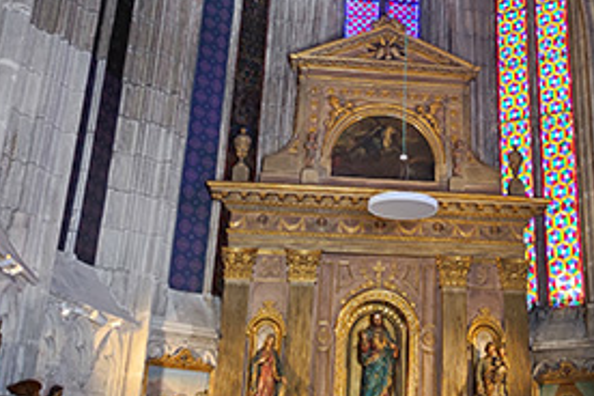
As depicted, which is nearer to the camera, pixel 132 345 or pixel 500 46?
pixel 132 345

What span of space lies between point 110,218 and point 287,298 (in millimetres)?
3252

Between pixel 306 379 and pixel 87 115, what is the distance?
5.54 m

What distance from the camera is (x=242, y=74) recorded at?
1851cm

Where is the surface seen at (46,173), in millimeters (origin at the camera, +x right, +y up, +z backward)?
(-3218, 346, -12567)

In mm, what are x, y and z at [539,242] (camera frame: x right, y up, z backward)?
(4569, -843, -17317)

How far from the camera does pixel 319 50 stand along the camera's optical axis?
17.6m

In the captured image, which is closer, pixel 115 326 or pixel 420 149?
pixel 115 326

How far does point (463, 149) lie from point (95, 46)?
678 centimetres

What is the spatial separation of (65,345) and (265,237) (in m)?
4.50

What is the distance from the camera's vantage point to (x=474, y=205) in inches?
650

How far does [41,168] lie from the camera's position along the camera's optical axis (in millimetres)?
12455

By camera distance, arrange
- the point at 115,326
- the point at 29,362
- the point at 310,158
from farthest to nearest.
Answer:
the point at 310,158 > the point at 115,326 > the point at 29,362

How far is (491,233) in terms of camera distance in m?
16.6

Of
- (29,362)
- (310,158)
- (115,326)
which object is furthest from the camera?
(310,158)

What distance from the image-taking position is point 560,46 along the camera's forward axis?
1808cm

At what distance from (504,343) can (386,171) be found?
3.75 meters

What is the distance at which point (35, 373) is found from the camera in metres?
12.1

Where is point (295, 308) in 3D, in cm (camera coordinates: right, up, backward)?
(1, -186, -1613)

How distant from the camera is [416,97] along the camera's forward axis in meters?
17.5

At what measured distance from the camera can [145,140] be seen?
1592 centimetres

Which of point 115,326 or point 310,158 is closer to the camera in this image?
point 115,326

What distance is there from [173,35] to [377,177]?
4464 mm
